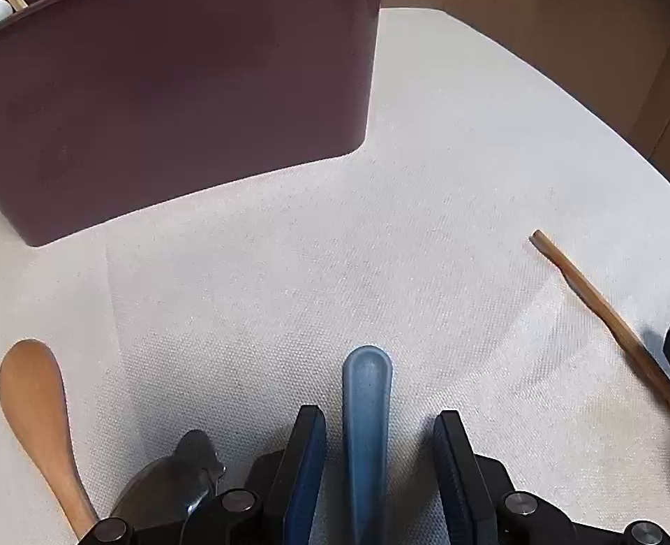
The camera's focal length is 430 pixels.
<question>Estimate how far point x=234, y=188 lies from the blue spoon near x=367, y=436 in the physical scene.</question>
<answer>They're about 11.9 centimetres apart.</answer>
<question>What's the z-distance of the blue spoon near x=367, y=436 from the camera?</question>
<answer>The camera is 11.9 centimetres from the blue spoon near x=367, y=436.</answer>
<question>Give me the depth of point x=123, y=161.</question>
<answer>That's 15.6 centimetres.</answer>
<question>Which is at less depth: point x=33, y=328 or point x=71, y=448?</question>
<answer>Point x=71, y=448.</answer>
